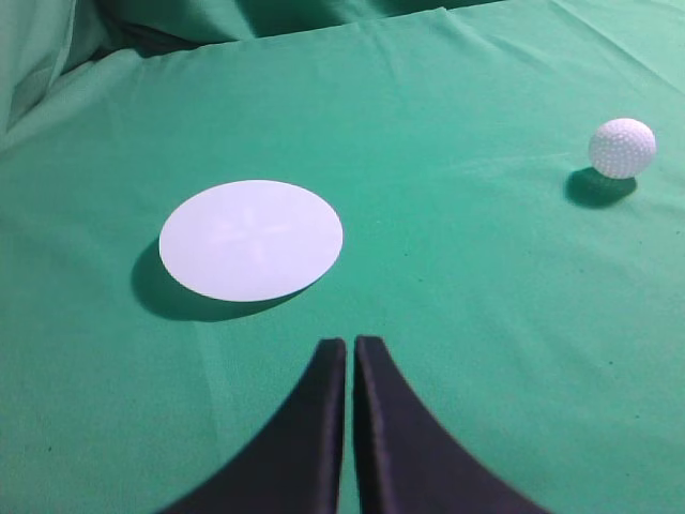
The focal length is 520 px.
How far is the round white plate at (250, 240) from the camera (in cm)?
33.8
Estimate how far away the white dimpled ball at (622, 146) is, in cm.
33.5
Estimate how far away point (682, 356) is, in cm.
25.3
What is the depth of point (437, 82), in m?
0.51
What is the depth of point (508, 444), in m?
0.23
